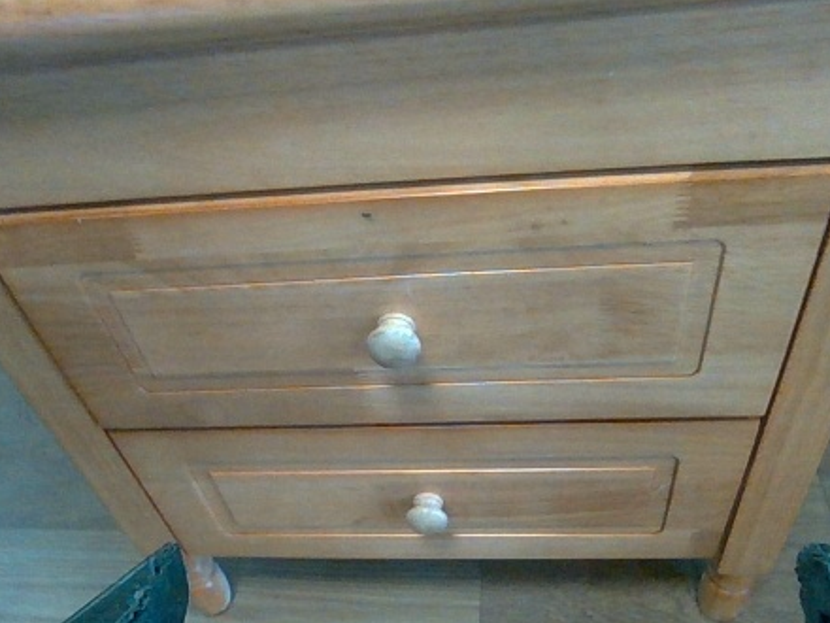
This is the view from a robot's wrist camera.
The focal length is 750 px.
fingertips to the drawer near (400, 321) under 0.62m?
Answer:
yep
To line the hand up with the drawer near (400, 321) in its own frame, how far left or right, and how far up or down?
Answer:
0.017m to the left, then 0.077m down
